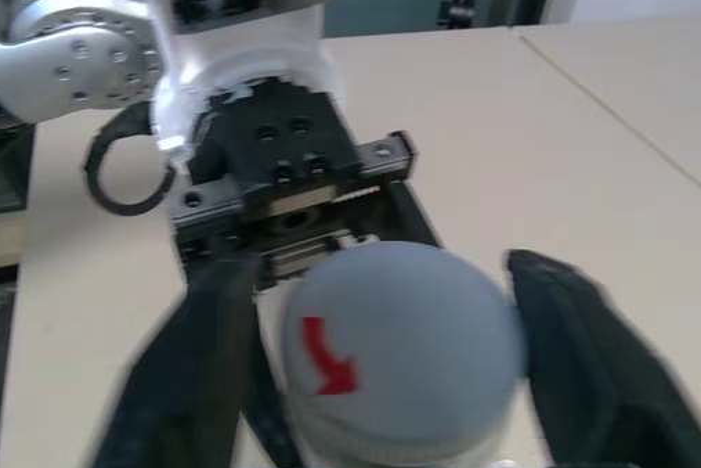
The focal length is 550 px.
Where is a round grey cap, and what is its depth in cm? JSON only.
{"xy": [389, 357], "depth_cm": 10.6}
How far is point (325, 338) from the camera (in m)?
0.110
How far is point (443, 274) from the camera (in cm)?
11.9
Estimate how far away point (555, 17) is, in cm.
183.3
